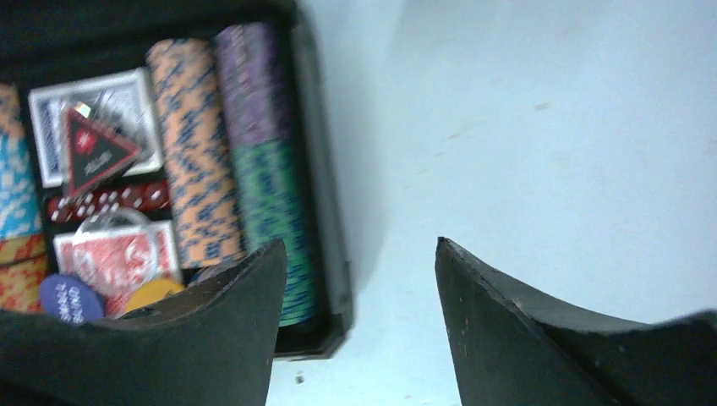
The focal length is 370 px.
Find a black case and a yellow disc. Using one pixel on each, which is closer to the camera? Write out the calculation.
Black case: pixel (70, 40), depth ≈ 21.7 cm
Yellow disc: pixel (157, 289), depth ≈ 24.0 cm
Compare the depths: 21.7 < 24.0
Answer: black case
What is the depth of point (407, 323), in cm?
25.4
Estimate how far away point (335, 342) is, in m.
0.210
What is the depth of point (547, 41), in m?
0.229
